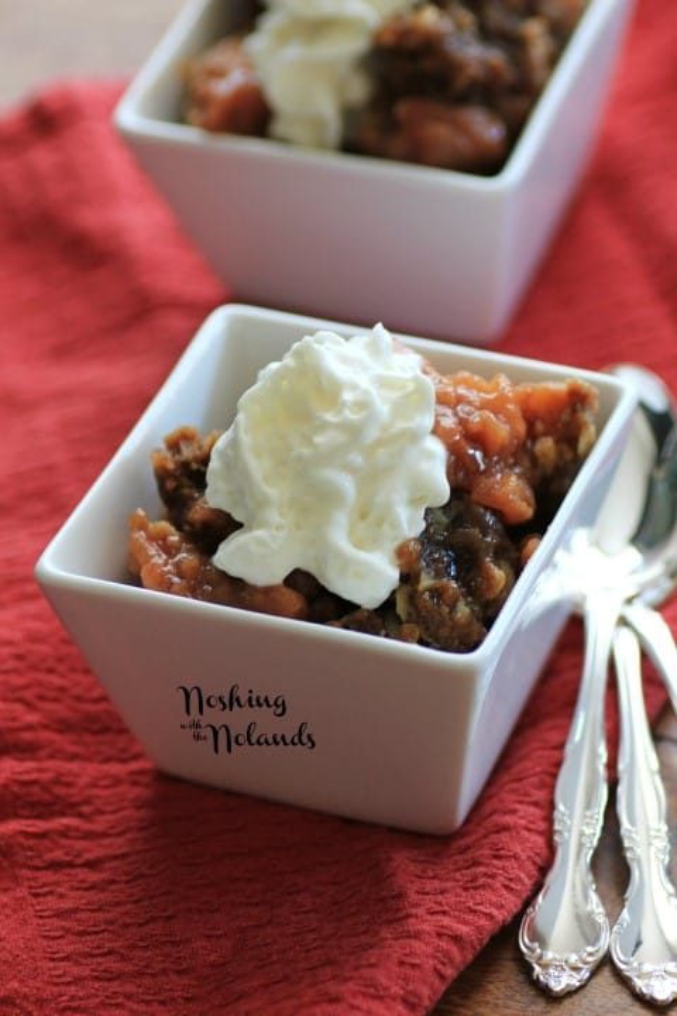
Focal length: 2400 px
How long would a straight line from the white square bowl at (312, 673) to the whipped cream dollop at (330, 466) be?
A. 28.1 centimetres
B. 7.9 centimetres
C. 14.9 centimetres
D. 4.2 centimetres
D
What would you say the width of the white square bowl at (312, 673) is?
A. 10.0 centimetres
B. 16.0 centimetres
A
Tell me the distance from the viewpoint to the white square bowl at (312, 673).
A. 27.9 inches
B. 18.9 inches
B
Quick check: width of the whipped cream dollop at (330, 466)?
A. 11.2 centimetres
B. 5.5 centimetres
B
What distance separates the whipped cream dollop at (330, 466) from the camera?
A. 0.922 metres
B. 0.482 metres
B
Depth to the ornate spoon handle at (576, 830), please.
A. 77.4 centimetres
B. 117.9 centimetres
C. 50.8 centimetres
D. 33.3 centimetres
C
